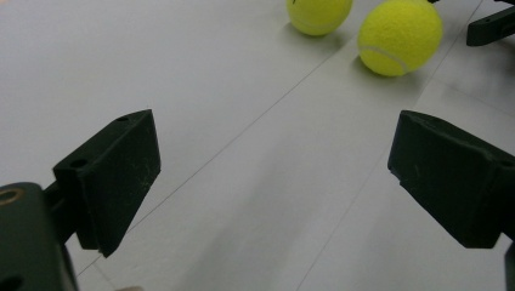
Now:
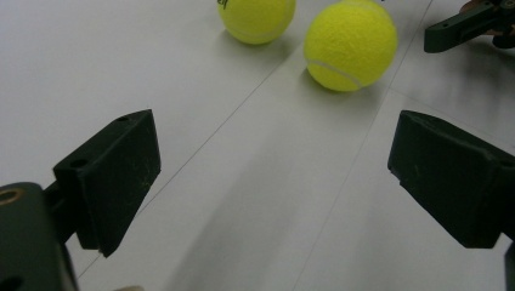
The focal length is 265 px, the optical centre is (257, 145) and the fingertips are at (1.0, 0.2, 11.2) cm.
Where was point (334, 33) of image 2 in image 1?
[388, 22]
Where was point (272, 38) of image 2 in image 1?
[330, 29]
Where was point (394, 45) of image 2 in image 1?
[439, 34]
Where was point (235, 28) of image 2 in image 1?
[299, 19]
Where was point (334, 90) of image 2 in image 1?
[382, 74]
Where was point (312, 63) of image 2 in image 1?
[365, 49]
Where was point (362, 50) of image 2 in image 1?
[411, 36]
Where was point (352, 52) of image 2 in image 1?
[402, 38]
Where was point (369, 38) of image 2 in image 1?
[418, 26]
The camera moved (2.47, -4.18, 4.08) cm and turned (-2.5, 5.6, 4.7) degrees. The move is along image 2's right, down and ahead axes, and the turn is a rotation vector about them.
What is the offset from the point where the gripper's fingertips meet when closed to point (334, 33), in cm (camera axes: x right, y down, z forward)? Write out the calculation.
Same point in image 1: (388, 22)
Lens distortion: small
Without the rotation = (388, 22) rotated by (2.5, -5.6, -4.7) degrees = (349, 4)
Parallax in y = 4 - 33 = -29 px
Pixels from centre = 4 - 145 = -141 px
Depth = (focal length * move down - pixels from centre * move ahead) / parallax = (265 * (-4.18) - (-141) * 4.08) / (-29) = (-1107.7 - (-575.28)) / (-29) = -532.42 / (-29) = 18.4 cm
Right of the camera = (x - centre x) * depth / focal length = (334 - 257) * 18.4 / 265 = 5.3 cm
Down from the camera = (y - centre y) * depth / focal length = (33 - 145) * 18.4 / 265 = -7.8 cm
Offset = (right, down, depth) - fingertips = (5.3, -7.8, 18.4) - (1.0, 0.2, 11.2) = (4.3, -8.0, 7.2) cm
Between the fingers? no
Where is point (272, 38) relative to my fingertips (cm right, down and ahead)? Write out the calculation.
Same point in image 1: (330, 29)
Lens distortion: small
Without the rotation = (330, 29) rotated by (2.5, -5.6, -4.7) degrees = (294, 13)
Parallax in y = 13 - 38 = -25 px
Pixels from centre = 13 - 145 = -132 px
Depth = (focal length * move down - pixels from centre * move ahead) / parallax = (265 * (-4.18) - (-132) * 4.08) / (-25) = (-1107.7 - (-538.56)) / (-25) = -569.14 / (-25) = 22.8 cm
Right of the camera = (x - centre x) * depth / focal length = (272 - 257) * 22.8 / 265 = 1.3 cm
Down from the camera = (y - centre y) * depth / focal length = (38 - 145) * 22.8 / 265 = -9.2 cm
Offset = (right, down, depth) - fingertips = (1.3, -9.2, 22.8) - (1.0, 0.2, 11.2) = (0.3, -9.4, 11.6) cm
Between the fingers? no
